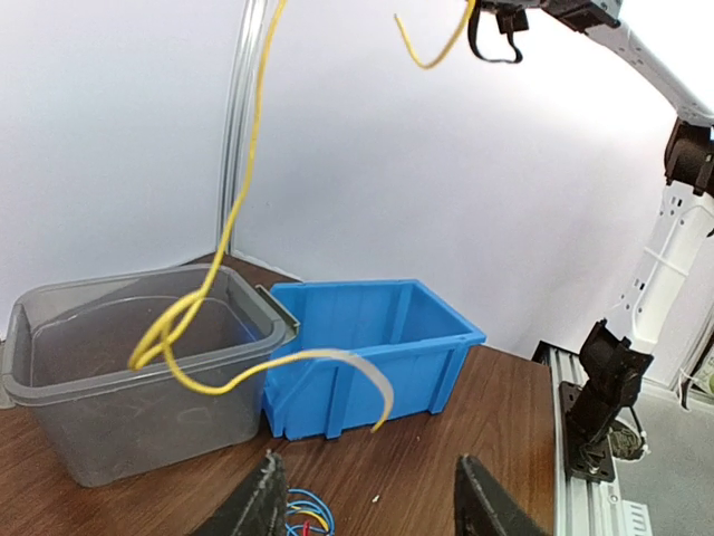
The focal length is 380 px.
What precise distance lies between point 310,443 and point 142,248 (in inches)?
19.48

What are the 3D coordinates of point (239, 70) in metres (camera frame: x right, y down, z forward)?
(-0.267, -0.437, 0.674)

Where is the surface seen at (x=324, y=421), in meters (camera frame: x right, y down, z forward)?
(-0.044, 0.145, 0.364)

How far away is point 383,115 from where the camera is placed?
0.621m

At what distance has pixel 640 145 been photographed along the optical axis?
470mm

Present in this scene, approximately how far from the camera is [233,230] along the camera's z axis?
82.1cm

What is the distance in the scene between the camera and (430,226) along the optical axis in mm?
651

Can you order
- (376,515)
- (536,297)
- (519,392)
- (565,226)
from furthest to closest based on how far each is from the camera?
(536,297)
(565,226)
(519,392)
(376,515)

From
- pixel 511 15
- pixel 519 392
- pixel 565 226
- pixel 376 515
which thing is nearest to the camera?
pixel 511 15

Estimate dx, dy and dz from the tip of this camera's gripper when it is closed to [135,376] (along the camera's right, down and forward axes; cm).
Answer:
(-15.9, 1.3, 12.5)

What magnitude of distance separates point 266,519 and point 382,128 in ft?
2.115

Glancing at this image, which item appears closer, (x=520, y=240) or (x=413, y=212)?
(x=520, y=240)

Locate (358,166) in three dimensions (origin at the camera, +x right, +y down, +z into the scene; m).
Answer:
(-0.015, -0.206, 0.667)

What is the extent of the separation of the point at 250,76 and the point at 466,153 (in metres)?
0.474

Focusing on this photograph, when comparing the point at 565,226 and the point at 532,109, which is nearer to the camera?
the point at 532,109

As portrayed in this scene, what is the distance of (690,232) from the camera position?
0.966 feet

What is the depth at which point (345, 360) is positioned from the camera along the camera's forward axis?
0.326 meters

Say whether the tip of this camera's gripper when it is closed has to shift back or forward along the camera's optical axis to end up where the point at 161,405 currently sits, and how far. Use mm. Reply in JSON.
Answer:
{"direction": "forward", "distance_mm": 157}

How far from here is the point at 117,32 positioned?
40.3 centimetres

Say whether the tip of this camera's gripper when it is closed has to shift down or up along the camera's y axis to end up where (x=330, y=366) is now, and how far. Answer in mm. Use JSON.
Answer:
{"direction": "down", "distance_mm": 24}

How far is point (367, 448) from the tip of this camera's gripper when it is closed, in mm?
303

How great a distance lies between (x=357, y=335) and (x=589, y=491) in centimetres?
36.2

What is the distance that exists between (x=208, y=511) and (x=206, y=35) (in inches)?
29.55

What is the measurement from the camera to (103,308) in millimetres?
324

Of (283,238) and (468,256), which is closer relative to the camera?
(468,256)

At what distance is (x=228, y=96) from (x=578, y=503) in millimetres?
898

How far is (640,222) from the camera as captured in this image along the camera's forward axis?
0.507 meters
